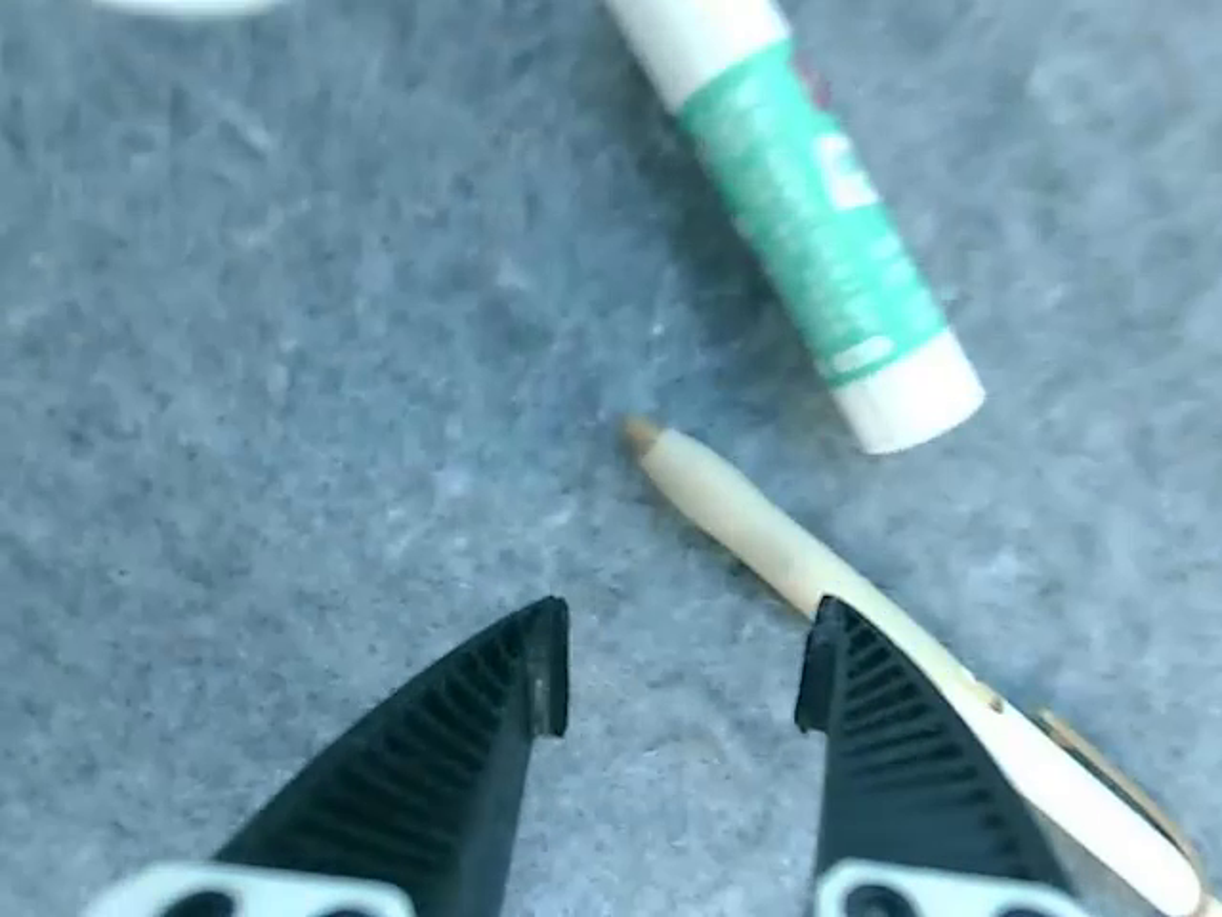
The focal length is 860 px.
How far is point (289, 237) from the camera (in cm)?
13.5
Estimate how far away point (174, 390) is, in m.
0.138
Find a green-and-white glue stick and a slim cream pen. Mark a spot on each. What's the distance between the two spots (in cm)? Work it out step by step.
Green-and-white glue stick: pixel (778, 157), depth ≈ 12.3 cm
Slim cream pen: pixel (1045, 759), depth ≈ 14.5 cm
Gap in the image plane ≈ 10.5 cm
Depth gap = 14.5 - 12.3 = 2.2 cm
Straight-line distance = √(gap in the image plane² + depth gap²) = √(10.5² + 2.2²) = 10.7 cm
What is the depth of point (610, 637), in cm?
14.7
